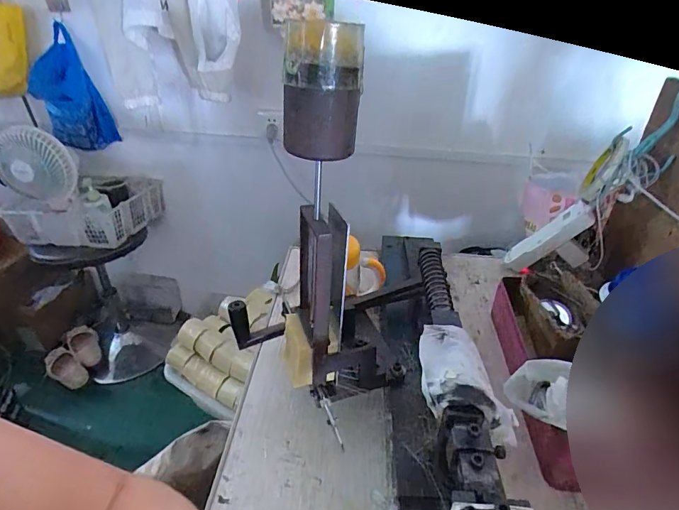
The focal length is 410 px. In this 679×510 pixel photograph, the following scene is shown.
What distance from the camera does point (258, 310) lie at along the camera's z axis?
912 mm

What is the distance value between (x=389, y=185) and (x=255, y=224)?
468 millimetres

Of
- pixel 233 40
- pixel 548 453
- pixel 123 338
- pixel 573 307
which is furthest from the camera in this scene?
pixel 123 338

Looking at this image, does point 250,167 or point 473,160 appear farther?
point 250,167

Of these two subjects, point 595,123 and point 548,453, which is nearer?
point 548,453

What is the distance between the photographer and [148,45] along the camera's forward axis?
0.986 m

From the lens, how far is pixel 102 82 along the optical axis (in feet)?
3.779

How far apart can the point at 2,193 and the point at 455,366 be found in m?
1.531

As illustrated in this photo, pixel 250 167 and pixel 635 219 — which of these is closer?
pixel 635 219

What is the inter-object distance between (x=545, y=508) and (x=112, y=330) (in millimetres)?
1434

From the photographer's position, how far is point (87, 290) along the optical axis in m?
1.471

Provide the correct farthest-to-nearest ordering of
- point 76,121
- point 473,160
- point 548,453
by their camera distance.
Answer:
point 76,121, point 473,160, point 548,453

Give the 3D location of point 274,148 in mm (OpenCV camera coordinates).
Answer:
(-189, -309, 1198)

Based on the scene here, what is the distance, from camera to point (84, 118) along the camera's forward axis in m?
1.211

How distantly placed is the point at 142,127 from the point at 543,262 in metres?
1.198

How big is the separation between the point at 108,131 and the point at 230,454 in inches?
45.78

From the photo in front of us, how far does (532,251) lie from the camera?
2.306ft

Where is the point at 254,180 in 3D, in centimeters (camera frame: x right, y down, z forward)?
(-26.5, -23.5, 129.2)

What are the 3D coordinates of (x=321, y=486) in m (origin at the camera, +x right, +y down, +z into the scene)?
(-0.018, 0.246, 0.448)

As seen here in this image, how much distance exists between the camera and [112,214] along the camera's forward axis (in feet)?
4.030

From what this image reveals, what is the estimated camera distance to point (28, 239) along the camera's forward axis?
47.15 inches

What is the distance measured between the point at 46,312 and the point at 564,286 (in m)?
1.582

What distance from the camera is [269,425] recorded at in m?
0.503
